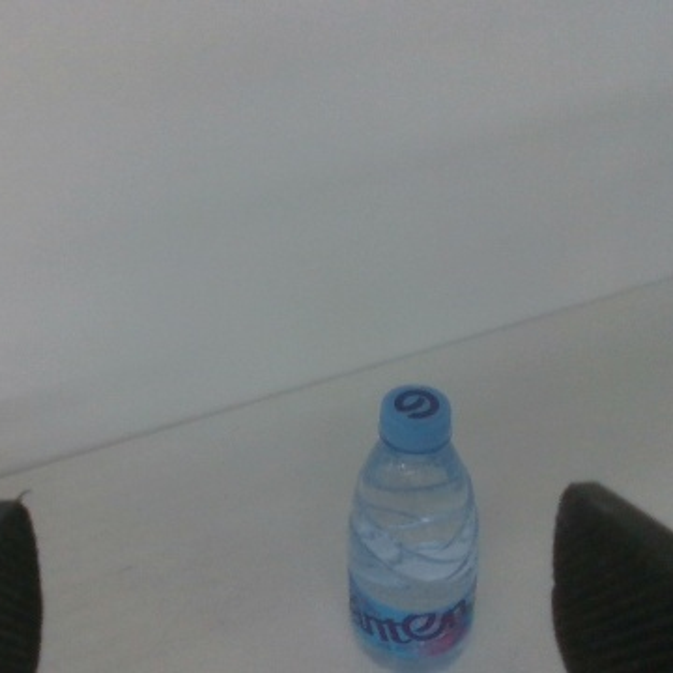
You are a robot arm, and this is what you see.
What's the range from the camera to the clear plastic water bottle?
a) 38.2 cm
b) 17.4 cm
a) 38.2 cm
